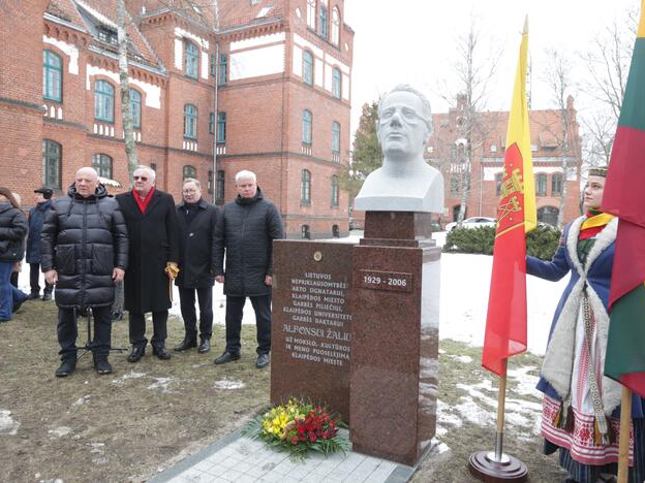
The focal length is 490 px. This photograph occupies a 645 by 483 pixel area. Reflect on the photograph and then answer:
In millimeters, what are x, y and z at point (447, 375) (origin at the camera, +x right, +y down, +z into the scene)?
(1347, 1445, 5239)

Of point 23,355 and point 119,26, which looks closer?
point 23,355

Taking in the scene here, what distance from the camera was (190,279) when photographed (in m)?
5.66

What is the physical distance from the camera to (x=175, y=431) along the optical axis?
381 cm

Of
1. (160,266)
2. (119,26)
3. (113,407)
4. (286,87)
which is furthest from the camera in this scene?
(286,87)

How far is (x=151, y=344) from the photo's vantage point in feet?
19.6

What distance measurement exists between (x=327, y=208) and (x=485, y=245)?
42.2ft

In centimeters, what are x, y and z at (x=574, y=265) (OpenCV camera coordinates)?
(155, 15, 295)

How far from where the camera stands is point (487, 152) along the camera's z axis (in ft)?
140

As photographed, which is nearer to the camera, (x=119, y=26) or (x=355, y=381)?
(x=355, y=381)

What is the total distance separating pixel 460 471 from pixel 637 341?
5.18 feet

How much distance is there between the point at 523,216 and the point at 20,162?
58.1ft

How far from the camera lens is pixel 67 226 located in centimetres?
479

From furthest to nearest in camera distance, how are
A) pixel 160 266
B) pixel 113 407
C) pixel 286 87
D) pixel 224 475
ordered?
pixel 286 87, pixel 160 266, pixel 113 407, pixel 224 475

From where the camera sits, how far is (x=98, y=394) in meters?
4.53

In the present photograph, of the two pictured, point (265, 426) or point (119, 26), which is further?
point (119, 26)

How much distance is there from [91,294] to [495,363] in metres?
3.75

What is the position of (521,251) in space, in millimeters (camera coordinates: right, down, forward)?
(1284, 63, 3111)

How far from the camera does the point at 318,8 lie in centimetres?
2618

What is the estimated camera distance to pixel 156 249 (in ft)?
17.3

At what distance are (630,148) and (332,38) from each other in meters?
27.8

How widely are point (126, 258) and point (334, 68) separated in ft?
82.4

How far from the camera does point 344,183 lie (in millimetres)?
27441
